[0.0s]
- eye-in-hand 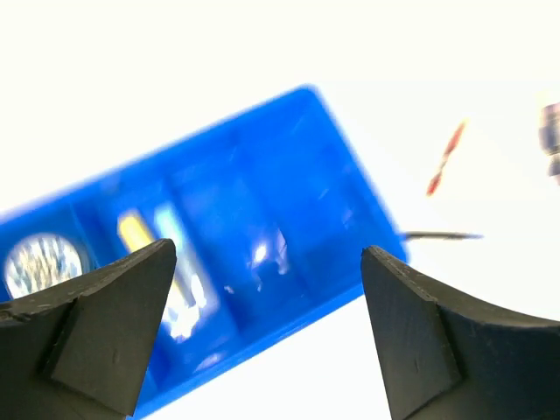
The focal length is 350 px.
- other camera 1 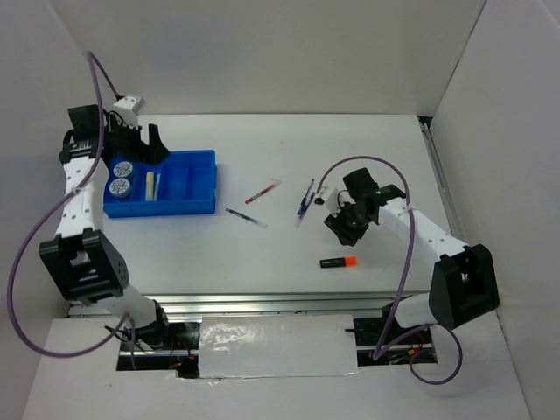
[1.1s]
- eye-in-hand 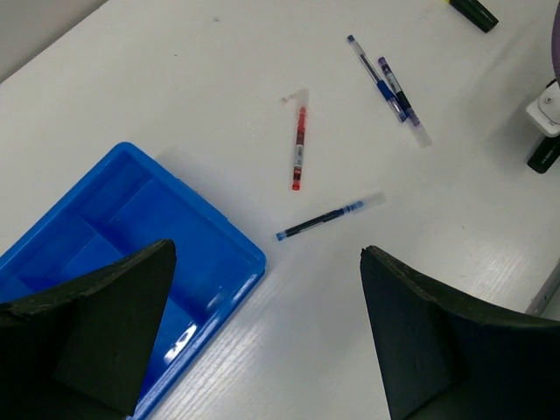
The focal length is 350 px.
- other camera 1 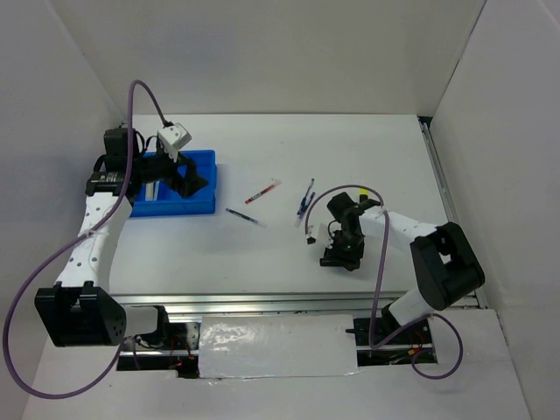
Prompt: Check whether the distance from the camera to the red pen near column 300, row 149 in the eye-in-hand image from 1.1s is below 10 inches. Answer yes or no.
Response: no

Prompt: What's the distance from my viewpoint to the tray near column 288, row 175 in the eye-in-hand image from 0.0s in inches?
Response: 15.7

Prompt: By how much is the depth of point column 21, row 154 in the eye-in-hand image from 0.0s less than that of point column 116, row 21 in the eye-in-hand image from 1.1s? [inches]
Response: 4.8

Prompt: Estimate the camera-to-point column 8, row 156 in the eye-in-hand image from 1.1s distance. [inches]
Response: 17.2

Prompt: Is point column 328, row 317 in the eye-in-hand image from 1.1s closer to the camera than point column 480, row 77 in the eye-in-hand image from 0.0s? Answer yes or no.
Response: yes

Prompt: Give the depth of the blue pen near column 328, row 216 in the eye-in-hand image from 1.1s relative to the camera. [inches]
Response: 16.3

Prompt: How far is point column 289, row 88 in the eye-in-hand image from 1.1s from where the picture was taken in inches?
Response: 18.3

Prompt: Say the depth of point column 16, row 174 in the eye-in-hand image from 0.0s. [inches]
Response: 14.5

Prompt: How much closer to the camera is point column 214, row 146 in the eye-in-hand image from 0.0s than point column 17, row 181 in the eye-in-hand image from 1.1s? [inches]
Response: 3.4

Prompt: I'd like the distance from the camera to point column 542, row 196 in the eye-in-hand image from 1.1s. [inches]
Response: 16.8

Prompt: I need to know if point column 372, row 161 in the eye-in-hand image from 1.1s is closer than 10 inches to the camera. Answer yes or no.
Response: no

